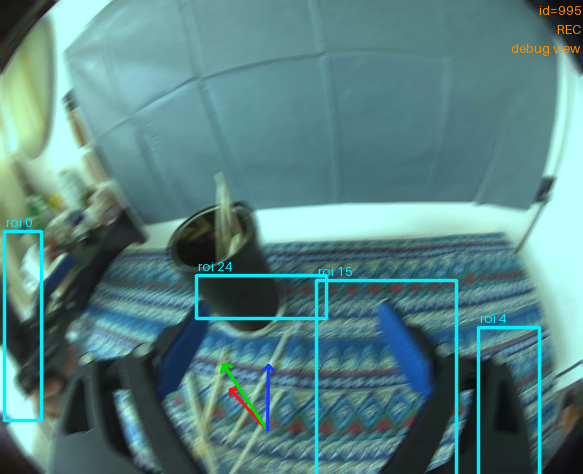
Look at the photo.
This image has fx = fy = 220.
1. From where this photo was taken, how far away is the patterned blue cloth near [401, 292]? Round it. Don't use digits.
thirty-two centimetres
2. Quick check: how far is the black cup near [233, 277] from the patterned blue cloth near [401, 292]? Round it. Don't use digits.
twenty-five centimetres
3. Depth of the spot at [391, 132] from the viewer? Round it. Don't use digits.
thirty-three centimetres
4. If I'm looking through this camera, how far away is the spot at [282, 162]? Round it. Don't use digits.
forty centimetres
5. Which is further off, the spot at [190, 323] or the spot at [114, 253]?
the spot at [114, 253]
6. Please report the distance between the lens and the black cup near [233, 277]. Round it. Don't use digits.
twenty-two centimetres
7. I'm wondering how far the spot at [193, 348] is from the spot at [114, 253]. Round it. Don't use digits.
sixty-one centimetres
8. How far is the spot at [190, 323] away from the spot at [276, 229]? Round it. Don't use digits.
thirty-eight centimetres
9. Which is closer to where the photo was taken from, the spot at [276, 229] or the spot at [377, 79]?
the spot at [377, 79]
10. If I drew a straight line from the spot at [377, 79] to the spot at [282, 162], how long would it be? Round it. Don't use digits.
twenty-three centimetres
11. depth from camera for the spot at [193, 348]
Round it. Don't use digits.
nine centimetres
